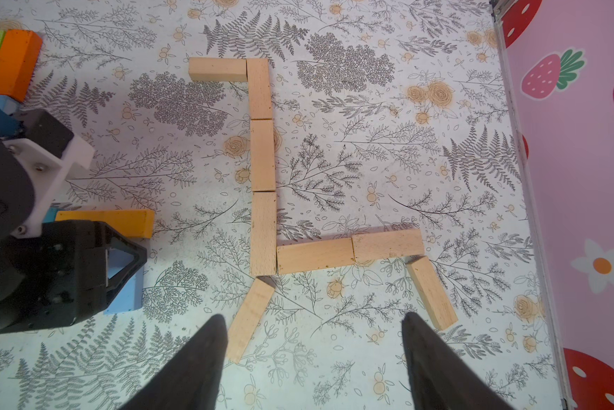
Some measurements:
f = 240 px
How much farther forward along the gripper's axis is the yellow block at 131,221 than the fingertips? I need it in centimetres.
Still 15.5 centimetres.

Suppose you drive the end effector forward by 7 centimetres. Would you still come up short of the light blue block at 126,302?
yes

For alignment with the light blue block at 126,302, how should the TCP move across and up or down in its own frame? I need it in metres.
You'd move 0.191 metres to the left and 0.110 metres down.

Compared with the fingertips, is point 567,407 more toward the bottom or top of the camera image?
Point 567,407 is nearer the bottom of the camera image than the fingertips.

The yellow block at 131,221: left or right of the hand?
Left, as far as I can tell.

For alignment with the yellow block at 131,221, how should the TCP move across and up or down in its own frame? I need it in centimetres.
The sideways and vertical offset from the gripper's axis to the yellow block at 131,221 is 20.1 centimetres to the left and 5.2 centimetres down.

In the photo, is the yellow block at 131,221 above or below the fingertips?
The yellow block at 131,221 appears above the fingertips in the photo.

